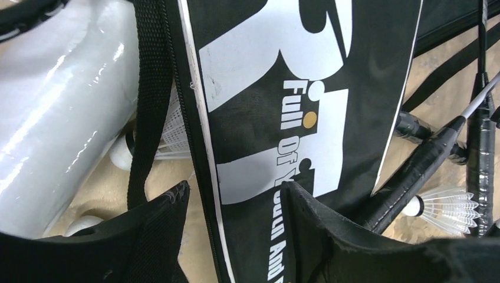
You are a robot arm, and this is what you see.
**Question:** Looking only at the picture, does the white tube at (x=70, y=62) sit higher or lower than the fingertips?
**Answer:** The white tube at (x=70, y=62) is higher in the picture.

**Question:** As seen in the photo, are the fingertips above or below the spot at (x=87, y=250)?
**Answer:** The fingertips appear above the spot at (x=87, y=250) in the photo.

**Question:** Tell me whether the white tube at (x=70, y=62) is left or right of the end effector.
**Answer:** Left.

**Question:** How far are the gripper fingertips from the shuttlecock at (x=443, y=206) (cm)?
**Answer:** 28 centimeters.

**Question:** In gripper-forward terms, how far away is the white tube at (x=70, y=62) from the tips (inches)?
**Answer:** 1 inch.

